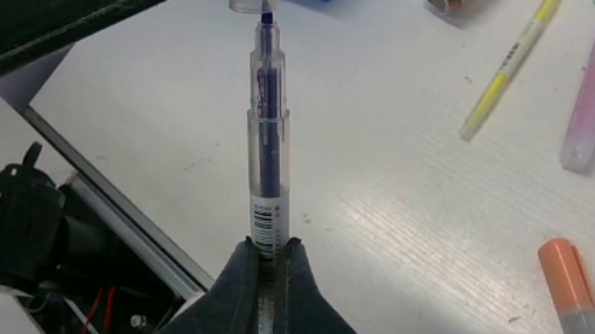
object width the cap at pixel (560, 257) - 22 mm
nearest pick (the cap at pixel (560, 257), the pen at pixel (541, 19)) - the cap
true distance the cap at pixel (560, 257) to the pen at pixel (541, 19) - 182 mm
